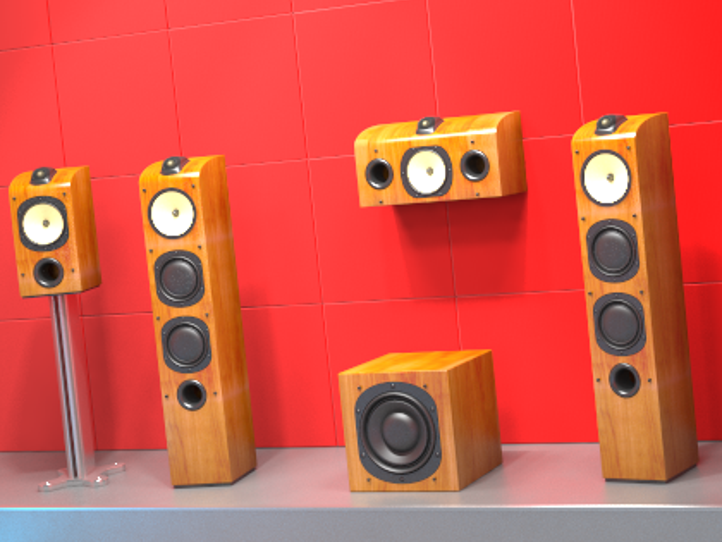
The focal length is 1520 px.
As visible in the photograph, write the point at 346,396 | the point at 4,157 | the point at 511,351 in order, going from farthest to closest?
1. the point at 4,157
2. the point at 511,351
3. the point at 346,396

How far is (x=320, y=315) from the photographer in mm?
5312

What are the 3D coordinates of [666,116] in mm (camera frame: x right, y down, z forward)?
(880, -447, 4334)

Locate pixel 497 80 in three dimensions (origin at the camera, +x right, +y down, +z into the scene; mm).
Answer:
(442, -619, 4914)

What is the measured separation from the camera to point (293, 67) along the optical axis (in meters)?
5.25

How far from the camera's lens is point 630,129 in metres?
4.20

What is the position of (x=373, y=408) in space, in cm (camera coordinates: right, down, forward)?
(4, 41, 457)

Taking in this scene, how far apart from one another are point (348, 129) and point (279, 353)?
83cm

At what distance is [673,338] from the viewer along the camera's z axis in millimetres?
4318

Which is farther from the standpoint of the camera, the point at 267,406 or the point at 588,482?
the point at 267,406

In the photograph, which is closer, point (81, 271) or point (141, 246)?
point (81, 271)

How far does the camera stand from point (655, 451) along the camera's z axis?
426cm

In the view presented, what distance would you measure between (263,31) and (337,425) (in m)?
1.38

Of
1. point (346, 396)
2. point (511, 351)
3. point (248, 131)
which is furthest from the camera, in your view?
point (248, 131)

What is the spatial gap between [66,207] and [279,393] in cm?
98

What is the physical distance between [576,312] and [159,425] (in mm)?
1675

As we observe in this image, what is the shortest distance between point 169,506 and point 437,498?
0.85 meters

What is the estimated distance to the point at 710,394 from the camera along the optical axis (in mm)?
4718

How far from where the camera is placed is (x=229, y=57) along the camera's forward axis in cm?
535

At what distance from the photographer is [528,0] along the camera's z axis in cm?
483

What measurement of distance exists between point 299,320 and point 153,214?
72 cm

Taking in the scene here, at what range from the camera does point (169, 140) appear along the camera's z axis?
5.51m

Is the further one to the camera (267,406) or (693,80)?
(267,406)
